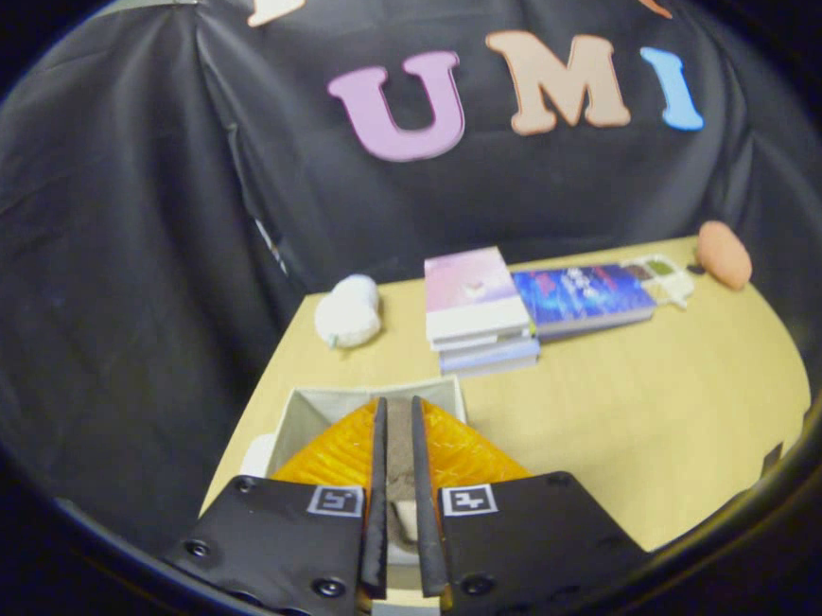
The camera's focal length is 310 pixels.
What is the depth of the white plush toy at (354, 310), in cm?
61.5
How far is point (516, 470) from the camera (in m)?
0.080
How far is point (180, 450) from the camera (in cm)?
43.1
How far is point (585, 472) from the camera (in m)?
0.277
